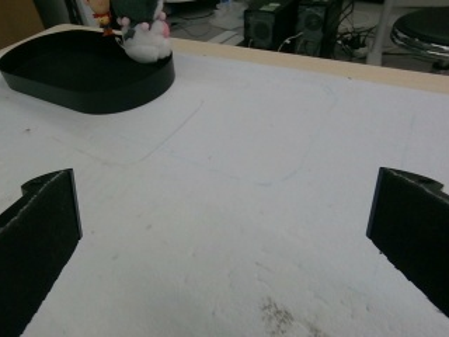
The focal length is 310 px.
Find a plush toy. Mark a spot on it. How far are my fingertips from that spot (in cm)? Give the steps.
Where the fingertips would meet: at (214, 185), depth: about 11.2 cm
Plush toy: at (139, 14), depth: about 37.4 cm
Ahead = object depth - fingertip depth = 37.4 - 11.2 = 26.2 cm
Right of the fingertips: about -7.1 cm
Down from the fingertips: about -19.5 cm
Straight-line distance = sqrt(ahead^2 + right^2 + down^2) = sqrt(26.2^2 + (-7.1)^2 + (-19.5)^2) = 33.4 cm
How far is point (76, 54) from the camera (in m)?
0.517
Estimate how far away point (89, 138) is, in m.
0.329
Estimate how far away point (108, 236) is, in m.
0.230
